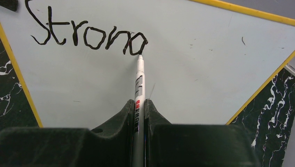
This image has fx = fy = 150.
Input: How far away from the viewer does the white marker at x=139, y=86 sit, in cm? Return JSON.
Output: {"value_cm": 15.2}
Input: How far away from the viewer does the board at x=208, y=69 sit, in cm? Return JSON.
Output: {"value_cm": 20.0}
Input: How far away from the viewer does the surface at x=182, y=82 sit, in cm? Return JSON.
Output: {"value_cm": 21.3}
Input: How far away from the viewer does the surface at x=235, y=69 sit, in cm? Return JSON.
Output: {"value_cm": 20.0}
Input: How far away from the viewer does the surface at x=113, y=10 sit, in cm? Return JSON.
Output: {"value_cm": 14.9}
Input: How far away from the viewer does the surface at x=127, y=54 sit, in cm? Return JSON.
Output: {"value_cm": 18.2}
